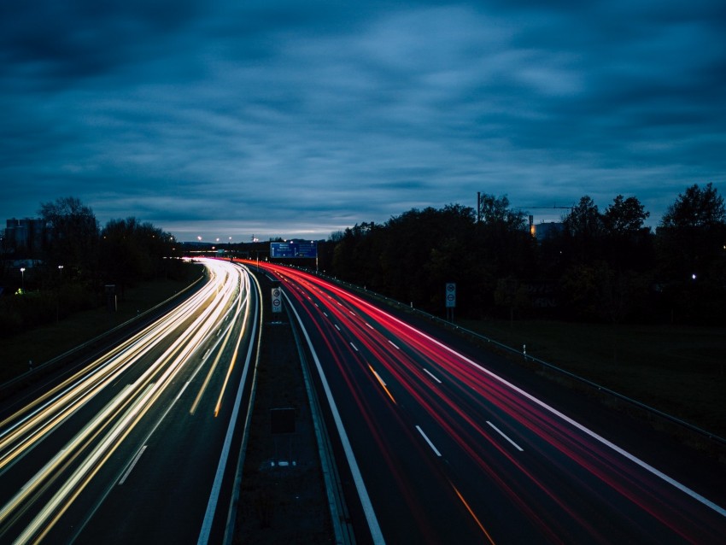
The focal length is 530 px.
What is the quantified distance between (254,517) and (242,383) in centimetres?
1417

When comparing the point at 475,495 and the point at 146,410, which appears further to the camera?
the point at 146,410

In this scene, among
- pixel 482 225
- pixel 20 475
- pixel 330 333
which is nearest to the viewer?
pixel 20 475

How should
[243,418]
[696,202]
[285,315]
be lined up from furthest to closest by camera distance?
[696,202], [285,315], [243,418]

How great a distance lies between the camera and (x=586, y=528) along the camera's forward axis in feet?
36.3

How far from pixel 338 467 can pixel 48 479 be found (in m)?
7.73

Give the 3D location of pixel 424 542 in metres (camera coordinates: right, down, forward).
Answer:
(1.24, 5.43, 10.66)

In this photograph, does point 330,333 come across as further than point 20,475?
Yes

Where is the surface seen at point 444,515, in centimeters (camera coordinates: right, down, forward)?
(181, 539, 1177)

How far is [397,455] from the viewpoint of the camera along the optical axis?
1548cm

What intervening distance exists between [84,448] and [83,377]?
11.4 m

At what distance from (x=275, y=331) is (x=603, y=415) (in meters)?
26.6

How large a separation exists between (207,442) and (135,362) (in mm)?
15458

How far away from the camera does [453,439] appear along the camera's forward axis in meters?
16.7

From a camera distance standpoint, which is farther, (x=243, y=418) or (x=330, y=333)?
(x=330, y=333)

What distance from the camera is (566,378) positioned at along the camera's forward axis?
78.9 ft

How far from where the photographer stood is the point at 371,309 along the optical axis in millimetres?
53219

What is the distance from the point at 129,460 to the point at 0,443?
17.0 feet

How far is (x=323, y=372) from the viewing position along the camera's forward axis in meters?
27.1

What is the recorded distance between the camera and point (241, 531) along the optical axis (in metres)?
10.8

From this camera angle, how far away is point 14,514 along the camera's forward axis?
12.1m

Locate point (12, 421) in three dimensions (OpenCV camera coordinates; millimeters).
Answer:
(-13070, 5556, 19797)

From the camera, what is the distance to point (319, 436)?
16.3 meters
